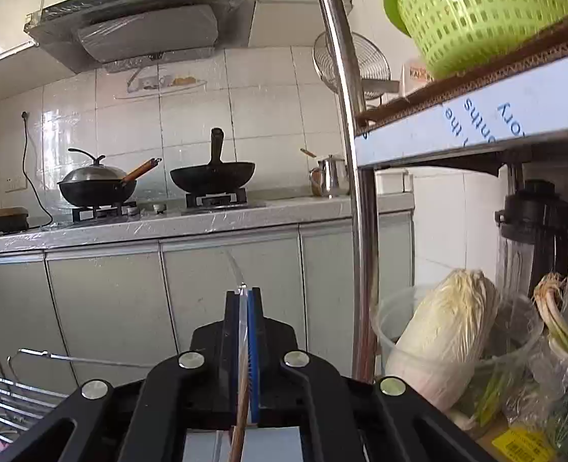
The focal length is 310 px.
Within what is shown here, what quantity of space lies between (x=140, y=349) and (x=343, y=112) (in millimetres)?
857

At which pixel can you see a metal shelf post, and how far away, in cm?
(356, 189), 41.4 cm

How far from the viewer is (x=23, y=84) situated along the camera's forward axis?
102.2 centimetres

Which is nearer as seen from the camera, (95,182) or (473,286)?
(473,286)

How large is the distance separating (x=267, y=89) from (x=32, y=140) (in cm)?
123.9

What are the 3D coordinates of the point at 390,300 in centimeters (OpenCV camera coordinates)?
(15.4, 9.9, 41.9)

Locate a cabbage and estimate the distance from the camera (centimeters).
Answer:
[442, 335], 31.5 centimeters

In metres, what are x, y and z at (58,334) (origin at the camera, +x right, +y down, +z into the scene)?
(-0.715, 0.350, 0.772)

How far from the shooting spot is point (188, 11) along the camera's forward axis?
0.924 m

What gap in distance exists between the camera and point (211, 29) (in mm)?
1099

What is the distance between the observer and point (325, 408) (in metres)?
0.064

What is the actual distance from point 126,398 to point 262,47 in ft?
5.166

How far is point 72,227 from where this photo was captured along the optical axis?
2.564 feet

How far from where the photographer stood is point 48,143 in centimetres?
117.4

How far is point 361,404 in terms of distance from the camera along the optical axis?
73 mm

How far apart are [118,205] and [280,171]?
73.0 centimetres

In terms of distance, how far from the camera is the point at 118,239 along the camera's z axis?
0.776 meters

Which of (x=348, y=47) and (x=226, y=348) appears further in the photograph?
(x=348, y=47)

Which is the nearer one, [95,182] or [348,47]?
[348,47]
